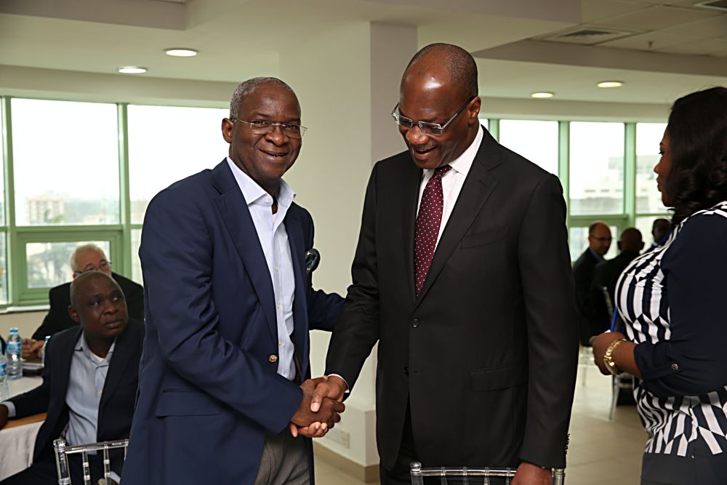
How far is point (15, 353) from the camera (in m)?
3.992
